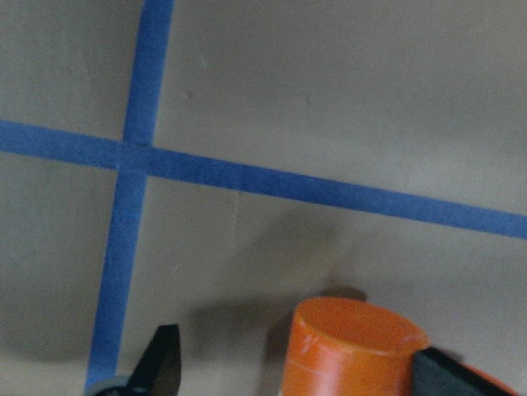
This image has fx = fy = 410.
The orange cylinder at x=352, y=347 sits twelve centimetres from the camera.
